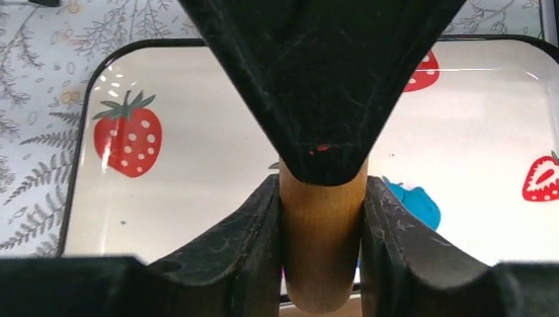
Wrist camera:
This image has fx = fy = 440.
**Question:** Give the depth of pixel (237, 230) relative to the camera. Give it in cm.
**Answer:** Approximately 9.5 cm.

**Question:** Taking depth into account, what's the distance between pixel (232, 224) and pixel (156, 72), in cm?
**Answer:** Approximately 26.4 cm.

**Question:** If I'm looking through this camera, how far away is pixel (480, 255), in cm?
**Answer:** Approximately 27.7 cm.

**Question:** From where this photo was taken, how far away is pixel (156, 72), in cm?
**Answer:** Approximately 33.8 cm.

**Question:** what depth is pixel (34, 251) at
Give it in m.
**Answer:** Approximately 0.312 m.

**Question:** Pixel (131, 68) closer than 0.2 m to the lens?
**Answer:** Nope.

